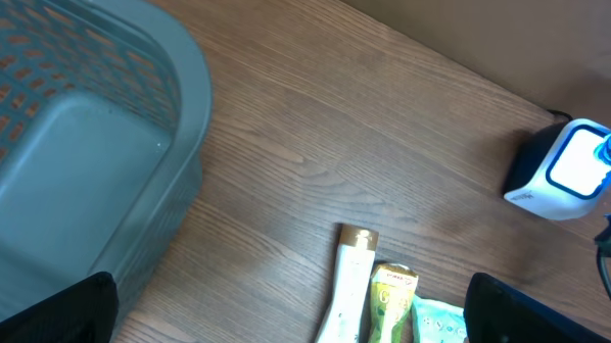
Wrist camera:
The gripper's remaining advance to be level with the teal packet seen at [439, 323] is 23.3 centimetres.
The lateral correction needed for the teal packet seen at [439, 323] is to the right.
